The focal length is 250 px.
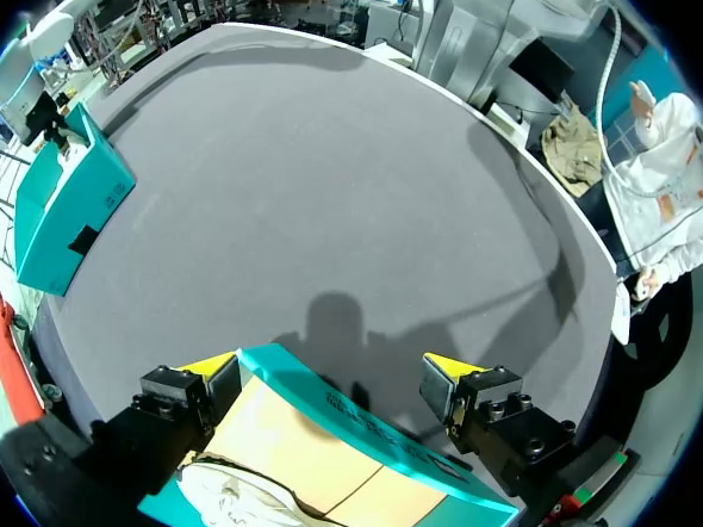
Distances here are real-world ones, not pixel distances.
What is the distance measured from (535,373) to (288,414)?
1.315 ft

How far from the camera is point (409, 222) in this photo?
362mm

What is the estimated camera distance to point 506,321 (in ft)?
1.110

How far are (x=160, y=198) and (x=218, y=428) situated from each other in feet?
1.219

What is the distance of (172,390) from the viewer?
58 millimetres

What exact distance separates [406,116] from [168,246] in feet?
1.588

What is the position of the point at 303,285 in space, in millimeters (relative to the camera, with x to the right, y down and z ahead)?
(-62, 28, 320)

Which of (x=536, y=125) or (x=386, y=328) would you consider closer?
(x=386, y=328)

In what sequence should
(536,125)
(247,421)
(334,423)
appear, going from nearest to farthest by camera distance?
(334,423) < (247,421) < (536,125)

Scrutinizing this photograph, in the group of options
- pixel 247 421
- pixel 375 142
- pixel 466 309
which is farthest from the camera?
pixel 375 142

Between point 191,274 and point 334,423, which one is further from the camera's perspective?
point 191,274

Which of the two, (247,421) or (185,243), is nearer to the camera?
(247,421)

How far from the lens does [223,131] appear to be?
1.234 feet

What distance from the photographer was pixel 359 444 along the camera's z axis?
0.499ft

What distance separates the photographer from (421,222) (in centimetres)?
36.4

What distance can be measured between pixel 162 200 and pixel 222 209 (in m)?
0.126

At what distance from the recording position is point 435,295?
0.336 metres

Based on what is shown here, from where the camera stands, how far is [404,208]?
36.7cm

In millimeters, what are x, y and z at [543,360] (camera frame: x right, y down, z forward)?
(345, 170, 327)

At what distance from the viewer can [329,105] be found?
0.415 meters

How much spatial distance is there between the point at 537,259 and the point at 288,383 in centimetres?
45.8

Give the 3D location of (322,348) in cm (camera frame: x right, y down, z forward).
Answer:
(-3.6, 10.6, 30.0)

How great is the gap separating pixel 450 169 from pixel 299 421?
455mm
